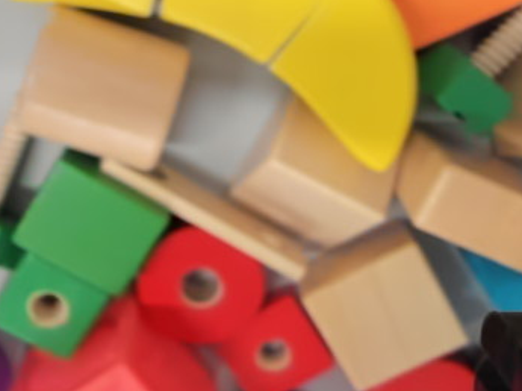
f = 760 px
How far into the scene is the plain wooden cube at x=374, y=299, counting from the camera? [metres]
0.27 metres from the camera.
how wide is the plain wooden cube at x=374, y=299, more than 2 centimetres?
yes
